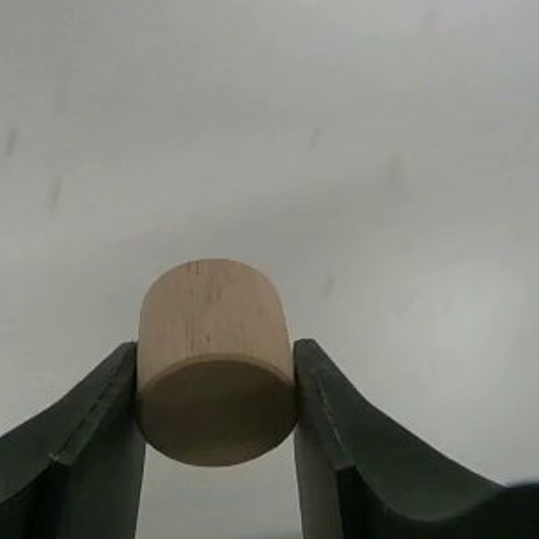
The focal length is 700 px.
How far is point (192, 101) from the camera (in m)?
0.274
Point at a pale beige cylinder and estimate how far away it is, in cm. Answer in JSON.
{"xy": [213, 348], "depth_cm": 11.9}
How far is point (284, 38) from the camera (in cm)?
26.3
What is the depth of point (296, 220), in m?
0.282
